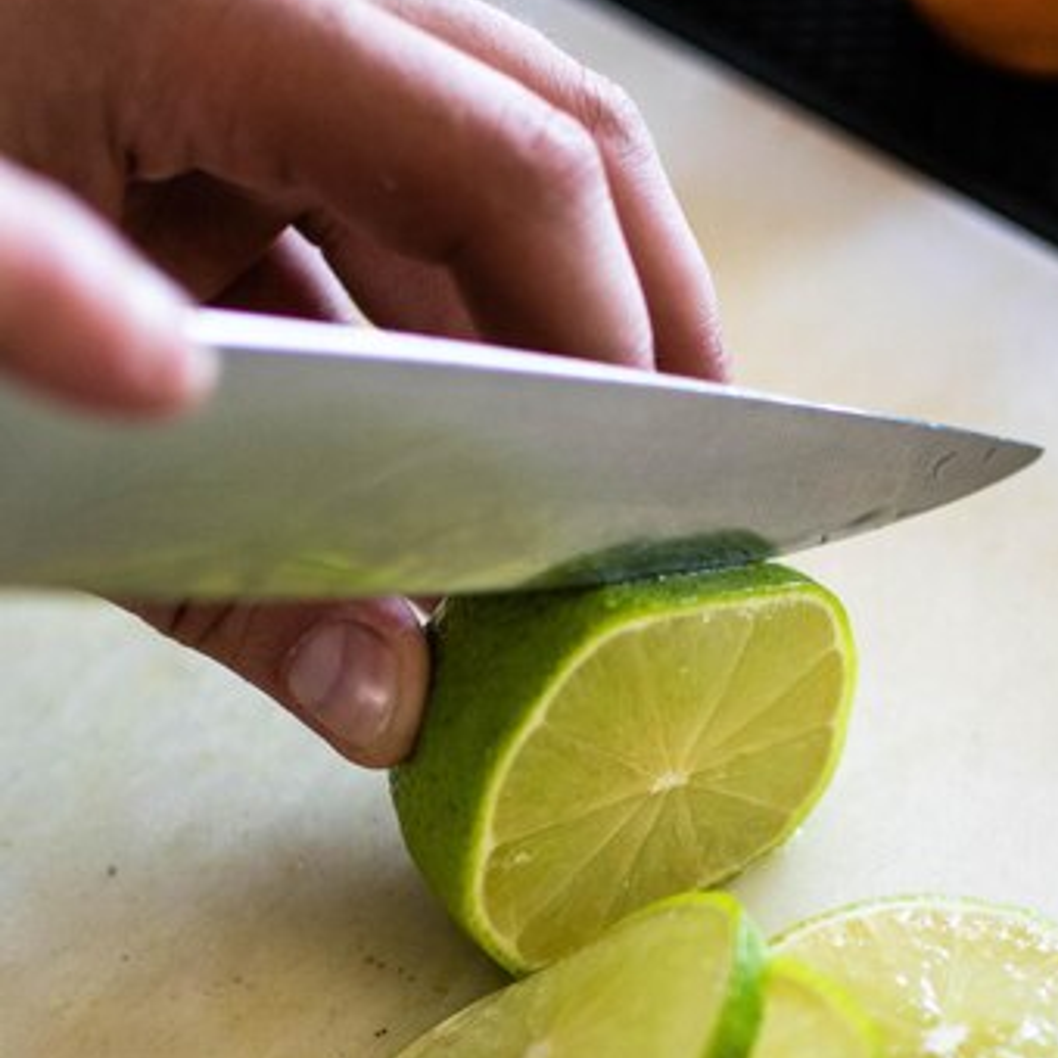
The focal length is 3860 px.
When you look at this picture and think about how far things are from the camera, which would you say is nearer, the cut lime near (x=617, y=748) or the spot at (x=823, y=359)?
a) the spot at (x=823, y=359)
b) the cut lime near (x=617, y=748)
b) the cut lime near (x=617, y=748)
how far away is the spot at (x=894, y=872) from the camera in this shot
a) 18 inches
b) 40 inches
a) 18 inches
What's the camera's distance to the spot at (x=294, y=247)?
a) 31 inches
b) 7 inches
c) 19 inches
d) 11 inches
c) 19 inches
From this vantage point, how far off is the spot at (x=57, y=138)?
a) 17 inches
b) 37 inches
a) 17 inches
